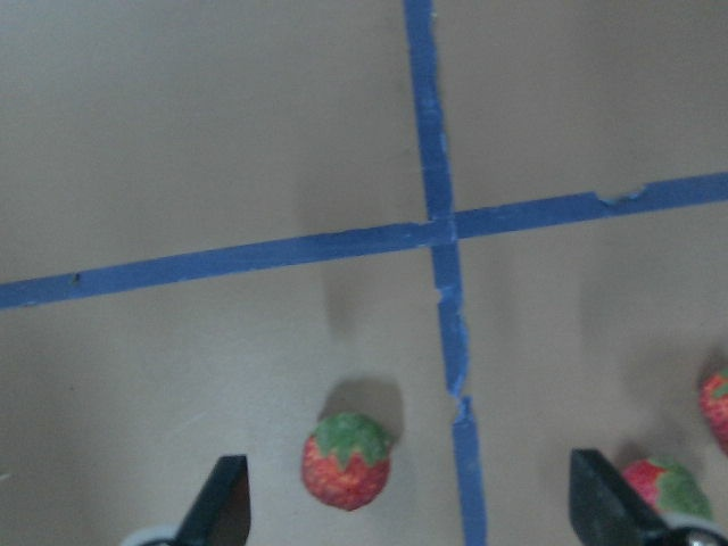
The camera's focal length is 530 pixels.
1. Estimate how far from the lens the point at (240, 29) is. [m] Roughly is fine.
0.18 m.
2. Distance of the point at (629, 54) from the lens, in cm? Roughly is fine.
18 cm.
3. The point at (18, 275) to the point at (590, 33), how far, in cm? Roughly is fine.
22 cm.
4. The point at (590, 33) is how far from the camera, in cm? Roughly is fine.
17 cm.
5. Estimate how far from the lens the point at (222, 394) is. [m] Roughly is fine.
0.20 m.
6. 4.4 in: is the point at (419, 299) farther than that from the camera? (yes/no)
Yes.
